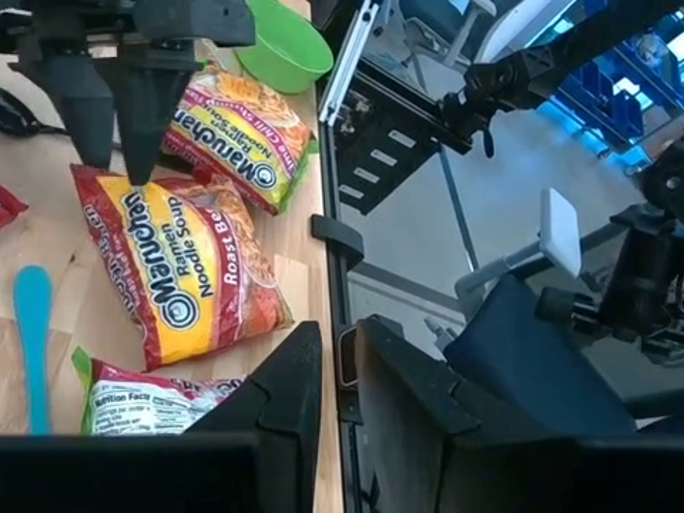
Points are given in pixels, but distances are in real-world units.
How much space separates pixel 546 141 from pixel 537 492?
195.11 inches

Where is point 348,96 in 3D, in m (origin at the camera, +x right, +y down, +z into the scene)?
(0.007, -0.222, 0.646)

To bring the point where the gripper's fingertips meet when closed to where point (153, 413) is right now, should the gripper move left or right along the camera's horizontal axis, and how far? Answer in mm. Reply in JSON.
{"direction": "left", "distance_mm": 91}

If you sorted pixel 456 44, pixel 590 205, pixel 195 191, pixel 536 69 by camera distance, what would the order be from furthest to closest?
pixel 590 205 → pixel 456 44 → pixel 536 69 → pixel 195 191

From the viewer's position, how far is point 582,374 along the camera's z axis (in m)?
1.268

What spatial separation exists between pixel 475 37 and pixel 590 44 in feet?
6.479

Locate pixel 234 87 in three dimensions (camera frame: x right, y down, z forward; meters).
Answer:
(-0.094, -0.147, 0.396)

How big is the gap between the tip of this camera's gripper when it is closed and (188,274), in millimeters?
190

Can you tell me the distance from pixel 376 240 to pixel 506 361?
1.039m

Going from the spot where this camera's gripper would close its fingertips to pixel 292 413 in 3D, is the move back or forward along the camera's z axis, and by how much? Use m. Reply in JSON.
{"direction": "back", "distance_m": 0.047}

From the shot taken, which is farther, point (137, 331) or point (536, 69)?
point (536, 69)

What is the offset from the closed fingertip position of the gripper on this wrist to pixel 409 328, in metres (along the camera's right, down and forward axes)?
(0.261, 0.264, 1.739)

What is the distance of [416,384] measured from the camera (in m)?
0.073

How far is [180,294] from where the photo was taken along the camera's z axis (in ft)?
0.877

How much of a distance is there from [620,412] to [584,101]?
3.872 meters

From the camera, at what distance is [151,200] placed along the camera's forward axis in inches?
11.22

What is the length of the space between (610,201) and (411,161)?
457.6 centimetres

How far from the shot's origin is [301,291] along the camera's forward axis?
380 millimetres

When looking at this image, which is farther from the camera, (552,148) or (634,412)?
(552,148)

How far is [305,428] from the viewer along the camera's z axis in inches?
2.49

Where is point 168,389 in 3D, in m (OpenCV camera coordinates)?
(-0.089, 0.069, 0.230)

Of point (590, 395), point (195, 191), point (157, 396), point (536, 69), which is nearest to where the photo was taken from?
point (157, 396)

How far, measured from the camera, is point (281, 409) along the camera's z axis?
0.064 metres

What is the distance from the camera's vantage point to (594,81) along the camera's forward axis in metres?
4.291

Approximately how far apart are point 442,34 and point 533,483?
2668mm

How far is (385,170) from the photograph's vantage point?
749 millimetres

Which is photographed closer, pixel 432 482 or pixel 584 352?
pixel 432 482
